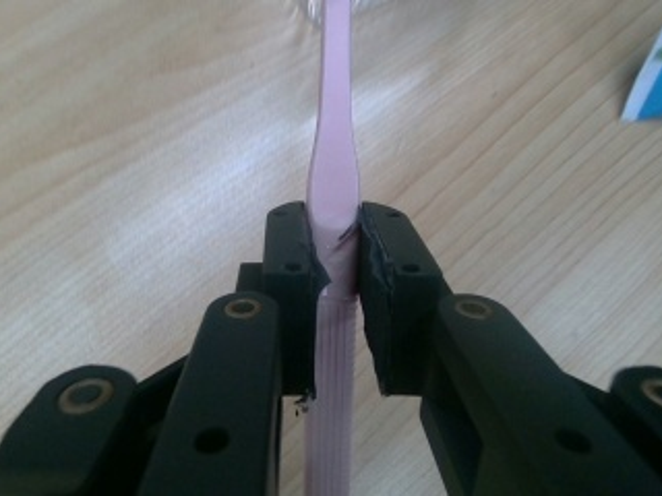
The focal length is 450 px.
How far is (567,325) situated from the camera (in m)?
0.202

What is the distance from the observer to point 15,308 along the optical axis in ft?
0.544

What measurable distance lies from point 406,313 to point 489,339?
0.015 metres

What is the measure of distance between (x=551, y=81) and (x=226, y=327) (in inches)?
7.97

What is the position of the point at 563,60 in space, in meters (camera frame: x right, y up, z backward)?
(0.106, 0.086, -0.211)

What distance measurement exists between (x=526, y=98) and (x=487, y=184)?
45mm

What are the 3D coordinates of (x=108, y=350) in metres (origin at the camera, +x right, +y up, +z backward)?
(-0.087, -0.040, -0.170)

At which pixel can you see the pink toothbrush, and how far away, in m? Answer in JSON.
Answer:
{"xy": [332, 187], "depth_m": 0.095}

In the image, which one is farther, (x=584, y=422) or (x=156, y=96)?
(x=156, y=96)

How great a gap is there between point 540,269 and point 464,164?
57 mm

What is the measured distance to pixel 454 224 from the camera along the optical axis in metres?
0.197

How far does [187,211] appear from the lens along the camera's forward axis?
17.9cm

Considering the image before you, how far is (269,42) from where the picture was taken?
19.0cm

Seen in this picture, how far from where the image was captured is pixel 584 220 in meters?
0.207

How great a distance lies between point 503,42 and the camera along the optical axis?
0.207 meters

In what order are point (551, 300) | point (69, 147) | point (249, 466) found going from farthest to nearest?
point (551, 300) → point (69, 147) → point (249, 466)

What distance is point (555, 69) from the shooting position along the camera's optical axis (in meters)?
0.210

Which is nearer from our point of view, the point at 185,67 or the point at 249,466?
the point at 249,466
